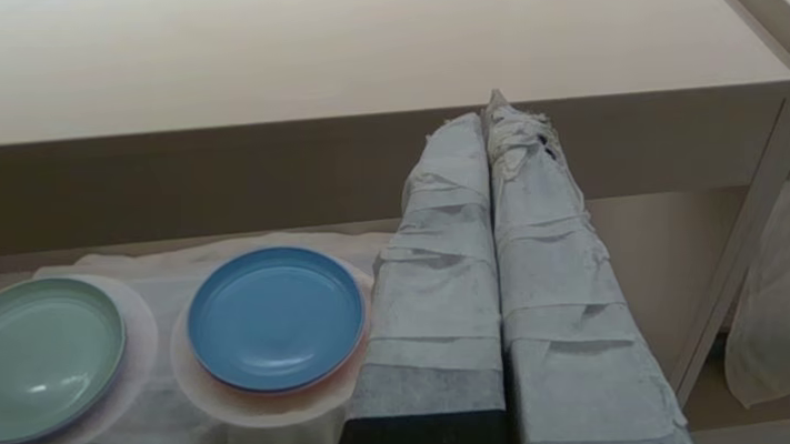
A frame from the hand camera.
Query: If you swept your gaze across the photo from one side edge to the other, which edge, left or right, should you start from to reach the mint-green plate at (27, 360) as late as possible?
1. left 2. right
Result: 2. right
Query: Moving the mint-green plate at (27, 360) away from the photo's centre by pulling: which side is the puller on, left or right?
1. left 2. right
Result: 1. left
